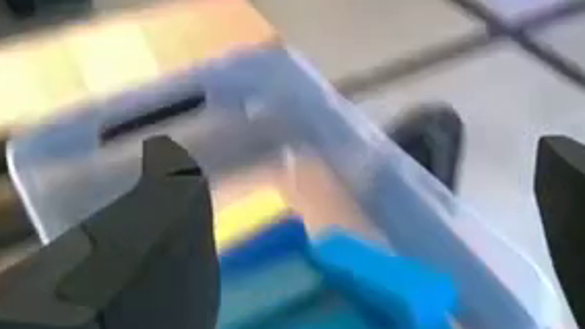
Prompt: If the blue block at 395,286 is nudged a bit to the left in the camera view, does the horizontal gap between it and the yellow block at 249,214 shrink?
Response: yes

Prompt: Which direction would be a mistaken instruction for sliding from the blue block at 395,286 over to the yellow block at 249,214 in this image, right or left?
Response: right

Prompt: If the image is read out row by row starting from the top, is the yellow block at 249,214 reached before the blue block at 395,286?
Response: yes

